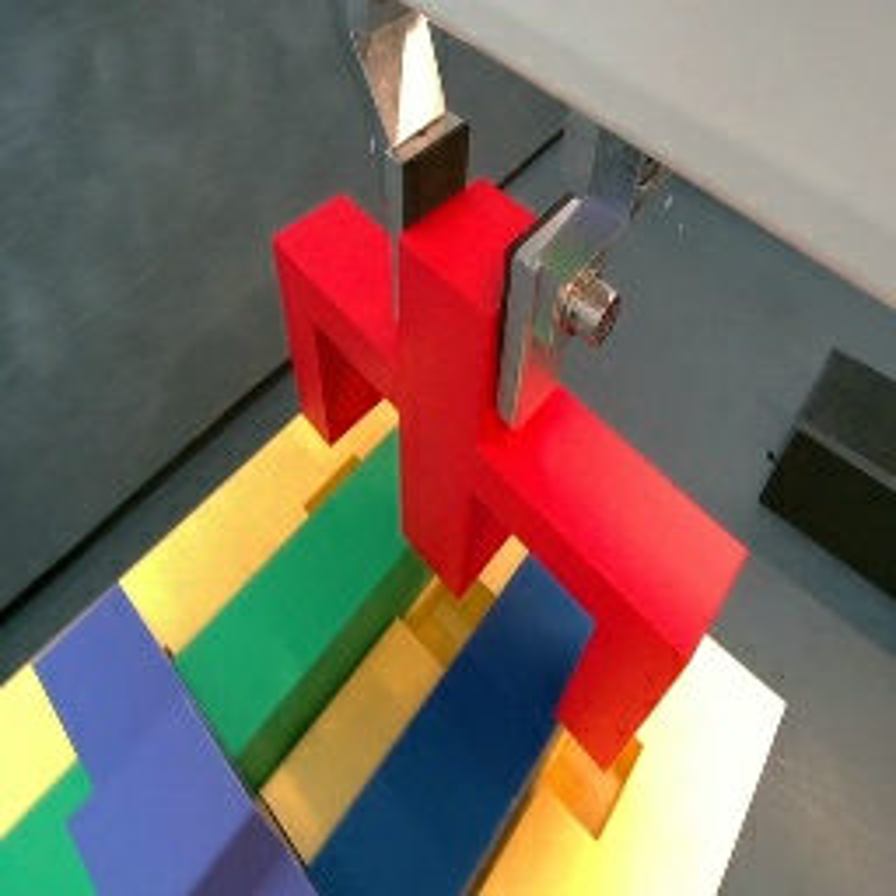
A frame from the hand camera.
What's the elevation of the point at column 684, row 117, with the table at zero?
22.8 cm
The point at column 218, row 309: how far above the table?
4.2 cm
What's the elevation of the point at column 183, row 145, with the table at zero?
9.8 cm
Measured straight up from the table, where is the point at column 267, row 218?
5.9 cm
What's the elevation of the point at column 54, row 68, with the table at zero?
13.6 cm
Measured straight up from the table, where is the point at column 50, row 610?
0.0 cm
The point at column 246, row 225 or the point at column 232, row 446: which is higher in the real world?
The point at column 246, row 225
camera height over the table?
26.0 cm
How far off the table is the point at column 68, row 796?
8.4 cm
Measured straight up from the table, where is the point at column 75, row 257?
8.4 cm
